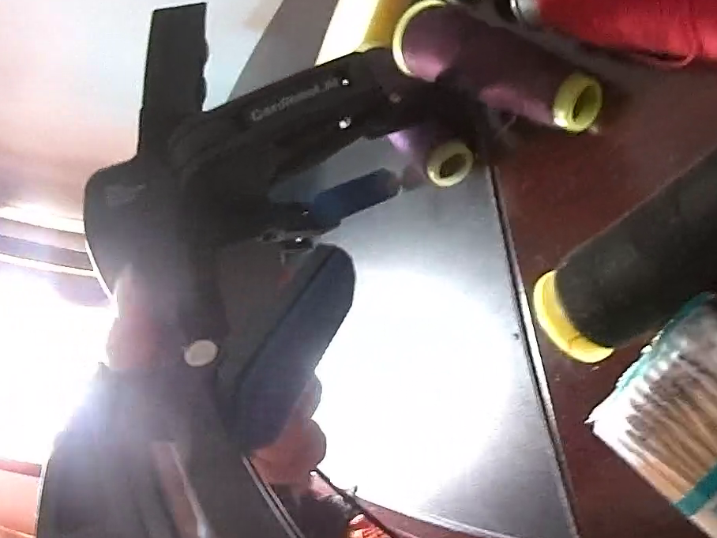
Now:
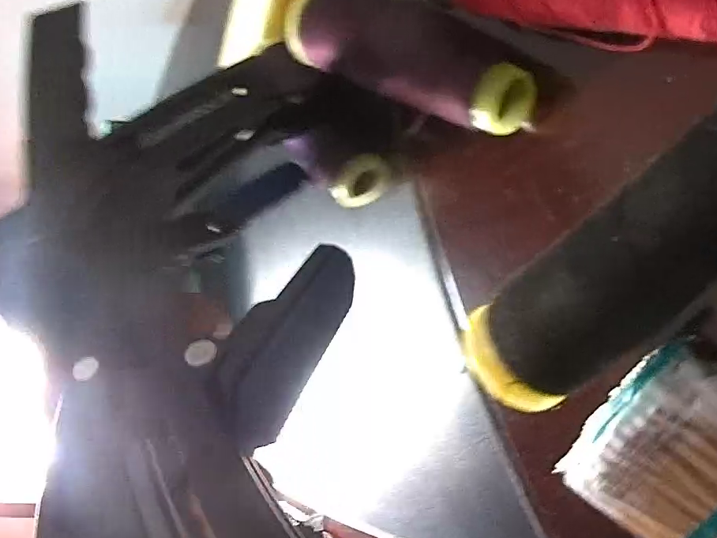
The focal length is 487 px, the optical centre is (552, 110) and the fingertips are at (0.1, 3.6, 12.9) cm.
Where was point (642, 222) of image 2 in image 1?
[693, 209]
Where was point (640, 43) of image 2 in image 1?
[683, 61]
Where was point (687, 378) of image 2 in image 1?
[706, 329]
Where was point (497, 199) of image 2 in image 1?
[566, 183]
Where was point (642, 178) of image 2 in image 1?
[692, 173]
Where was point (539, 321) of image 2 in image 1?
[605, 285]
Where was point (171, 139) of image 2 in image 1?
[276, 117]
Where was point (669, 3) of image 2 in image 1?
[705, 31]
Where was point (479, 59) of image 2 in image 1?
[557, 73]
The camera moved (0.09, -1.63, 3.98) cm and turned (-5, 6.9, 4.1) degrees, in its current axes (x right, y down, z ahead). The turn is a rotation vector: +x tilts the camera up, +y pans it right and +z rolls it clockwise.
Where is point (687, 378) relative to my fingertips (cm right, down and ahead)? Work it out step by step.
In image 1: (706, 329)
Lens distortion: too large to triangulate
Depth by eye ≈ 11.1 cm
Right of the camera ≈ 3.6 cm
Down from the camera ≈ 7.1 cm
From the fingertips = (right, down, depth) - fingertips = (3.6, 7.1, 11.1) - (0.1, 3.6, 12.9) = (3.5, 3.5, -1.8) cm
Between the fingers? no
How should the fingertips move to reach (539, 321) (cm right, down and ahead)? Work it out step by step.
In image 1: (605, 285)
Lens distortion: too large to triangulate
Depth by eye ≈ 11.1 cm
Right of the camera ≈ -0.3 cm
Down from the camera ≈ 5.2 cm
From the fingertips = (right, down, depth) - fingertips = (-0.3, 5.2, 11.1) - (0.1, 3.6, 12.9) = (-0.4, 1.6, -1.8) cm
Between the fingers? yes
